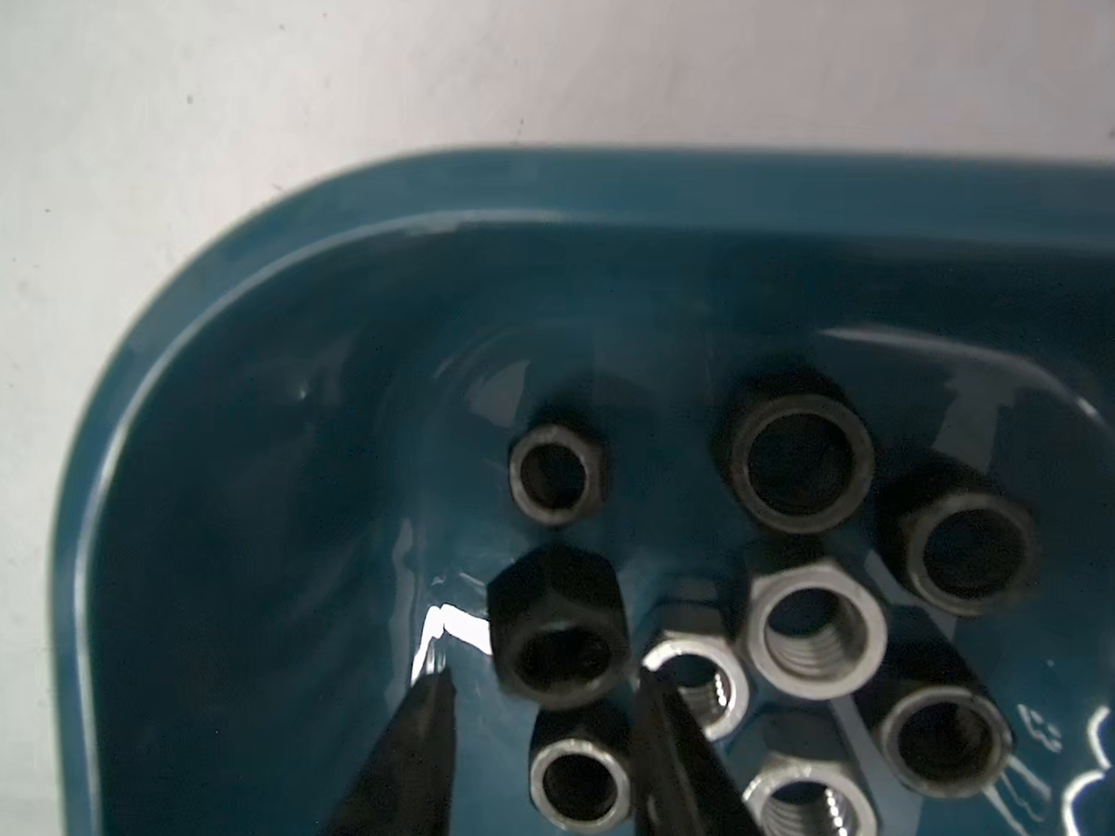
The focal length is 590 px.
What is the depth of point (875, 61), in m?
0.099
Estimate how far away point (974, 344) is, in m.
0.098
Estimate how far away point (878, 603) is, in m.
0.099
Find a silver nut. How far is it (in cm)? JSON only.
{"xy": [818, 659], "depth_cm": 10.5}
